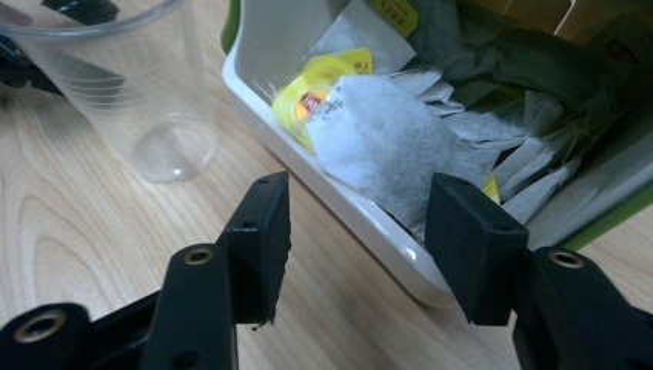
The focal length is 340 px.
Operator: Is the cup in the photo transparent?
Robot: Yes, the cup is transparent.
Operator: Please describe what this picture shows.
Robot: The picture shows black gripper fingers positioned over a white and green container of teabags on a light wooden surface, with a clear plastic cup nearby.
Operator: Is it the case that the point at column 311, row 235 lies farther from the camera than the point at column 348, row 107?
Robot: Yes.
